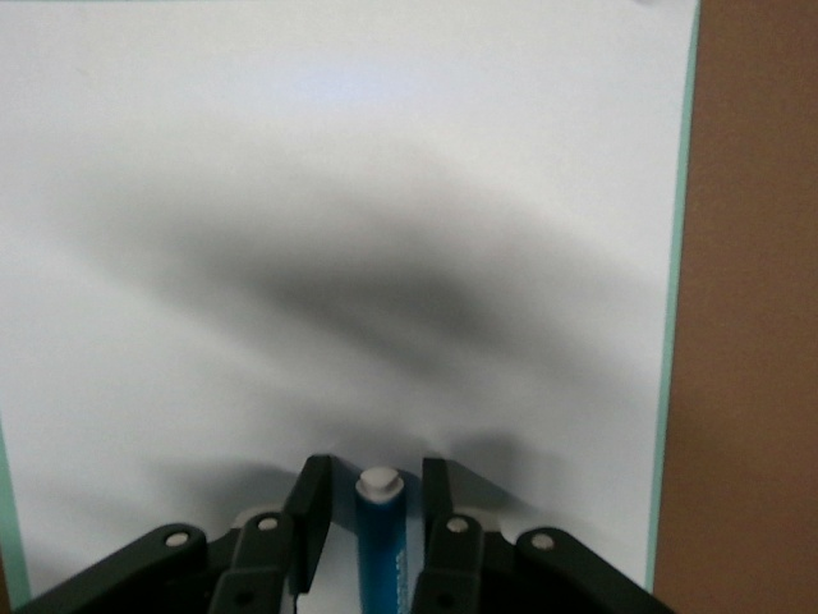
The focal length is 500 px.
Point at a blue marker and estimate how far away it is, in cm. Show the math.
Pixel: (381, 495)
Edge pixels: (358, 541), (406, 539)
Size in the image = sqrt((406 - 358)^2 + (541 - 539)^2) = 48 px
True size: about 1.5 cm
Depth = focal length * true size / size in the image = 500 * 1.5 / 48 = 15.6 cm
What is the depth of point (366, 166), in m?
0.143
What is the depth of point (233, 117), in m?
0.141
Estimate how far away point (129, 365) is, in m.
0.154
